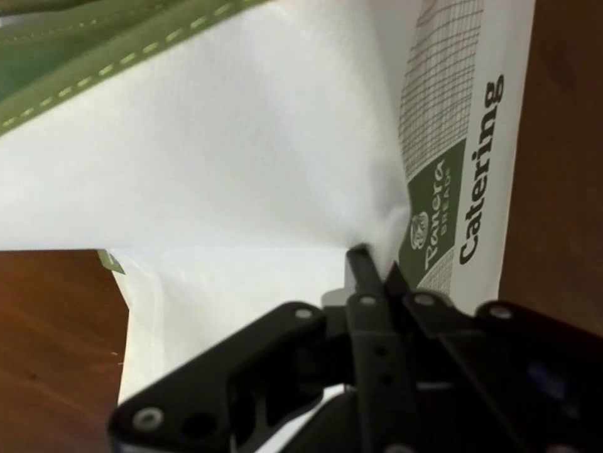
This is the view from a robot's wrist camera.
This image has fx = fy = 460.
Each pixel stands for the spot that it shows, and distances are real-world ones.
Straight-line distance, the spot at pixel (26,365) to the spot at pixel (105,279): 10.7 cm.
The segment joining the spot at pixel (26,398) and the spot at pixel (593,183) has a length of 52.3 cm.
From the viewpoint of this photo, the spot at pixel (26,398) is 38.4 cm away.
